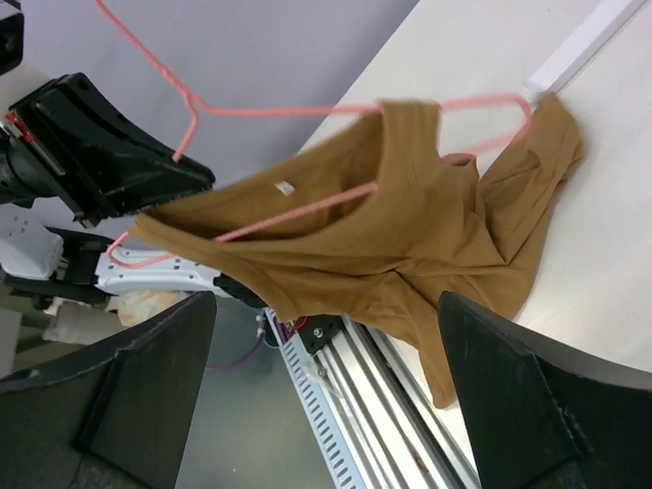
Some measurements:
Q1. Looking at this photo, is point (x=485, y=317) or point (x=504, y=229) farther from where the picture was taken?
A1. point (x=504, y=229)

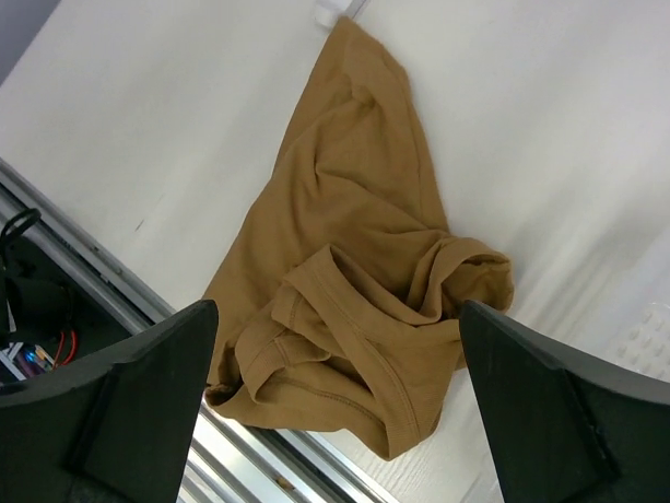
Q2. Looking at this photo, is point (x=24, y=435) or point (x=289, y=90) farther from where the picture was taken?
A2. point (x=289, y=90)

